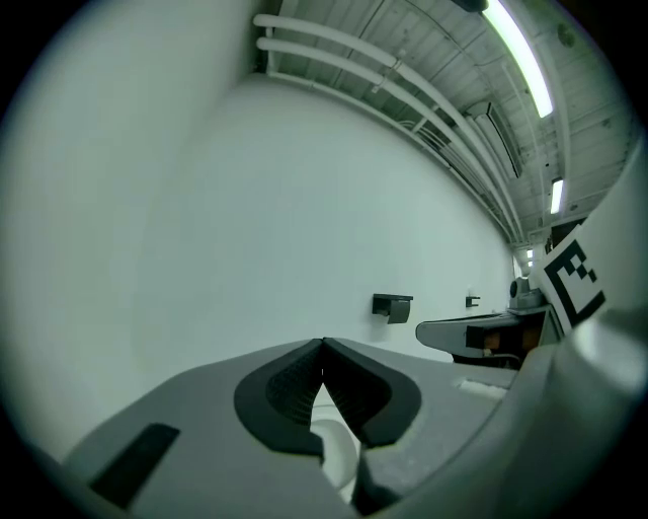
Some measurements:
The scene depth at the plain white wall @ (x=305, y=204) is 26.9 inches.
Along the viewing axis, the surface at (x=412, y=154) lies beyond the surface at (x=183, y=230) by 27.1 inches.
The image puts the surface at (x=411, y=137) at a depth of 44.8 inches.
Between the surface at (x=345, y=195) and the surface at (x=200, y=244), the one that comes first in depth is the surface at (x=200, y=244).
